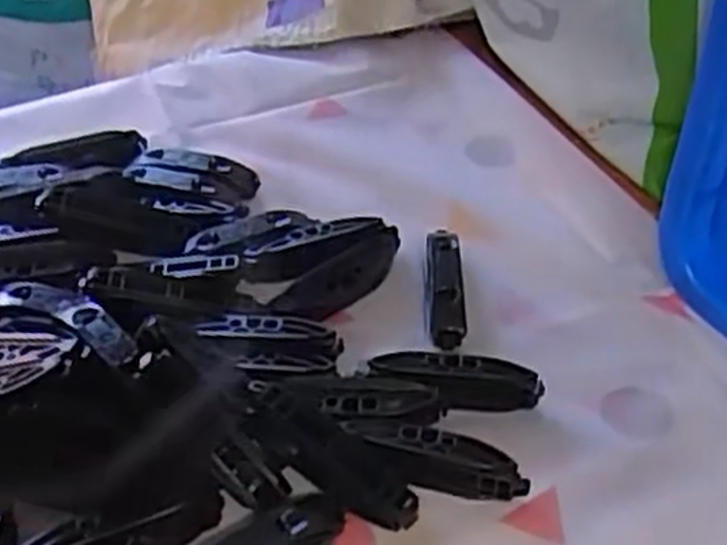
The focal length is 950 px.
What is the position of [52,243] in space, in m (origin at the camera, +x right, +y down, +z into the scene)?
(-0.152, -0.014, 0.472)

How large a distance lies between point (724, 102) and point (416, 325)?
0.172 metres

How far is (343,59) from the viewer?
0.625 meters

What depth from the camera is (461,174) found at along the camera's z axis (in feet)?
1.758

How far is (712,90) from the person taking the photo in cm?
40.5

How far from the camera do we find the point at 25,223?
49.2cm

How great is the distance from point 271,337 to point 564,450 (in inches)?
5.48

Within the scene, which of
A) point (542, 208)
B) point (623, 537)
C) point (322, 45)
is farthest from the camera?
point (322, 45)

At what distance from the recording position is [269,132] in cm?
57.0

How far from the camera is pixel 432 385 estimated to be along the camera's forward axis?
410mm

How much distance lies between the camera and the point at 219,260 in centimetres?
46.3

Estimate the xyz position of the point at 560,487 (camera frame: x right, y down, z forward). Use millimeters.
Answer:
(82, 89, 390)

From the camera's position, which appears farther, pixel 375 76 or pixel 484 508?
pixel 375 76

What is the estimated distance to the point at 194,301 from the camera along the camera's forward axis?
0.443 metres

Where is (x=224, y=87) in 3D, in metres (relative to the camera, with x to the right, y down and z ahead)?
(-0.088, -0.118, 0.609)

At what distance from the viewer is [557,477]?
392 millimetres

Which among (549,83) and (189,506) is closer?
(189,506)

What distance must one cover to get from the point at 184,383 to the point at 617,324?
8.24 inches

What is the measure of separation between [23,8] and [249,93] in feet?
1.625

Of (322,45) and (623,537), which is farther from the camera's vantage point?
(322,45)

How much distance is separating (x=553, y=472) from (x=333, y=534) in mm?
97

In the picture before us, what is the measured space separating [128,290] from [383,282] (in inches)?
4.87

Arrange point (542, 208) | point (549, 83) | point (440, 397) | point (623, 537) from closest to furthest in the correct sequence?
1. point (623, 537)
2. point (440, 397)
3. point (542, 208)
4. point (549, 83)
